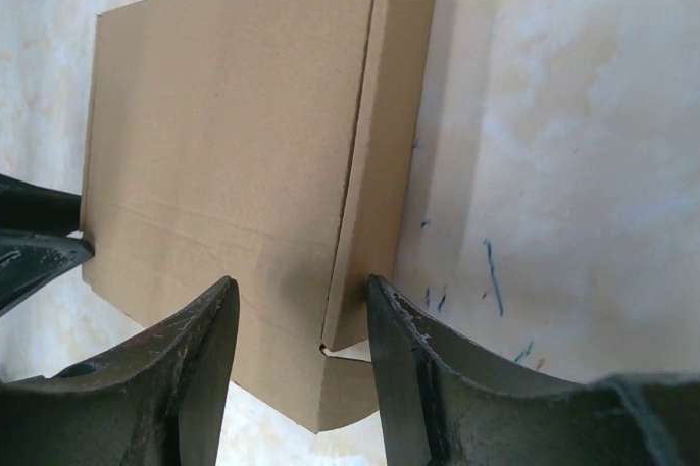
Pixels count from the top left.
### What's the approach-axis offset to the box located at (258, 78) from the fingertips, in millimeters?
About 71 millimeters

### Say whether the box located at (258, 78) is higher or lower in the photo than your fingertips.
Higher

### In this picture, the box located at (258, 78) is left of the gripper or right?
Left

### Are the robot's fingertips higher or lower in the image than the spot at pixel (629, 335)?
Higher

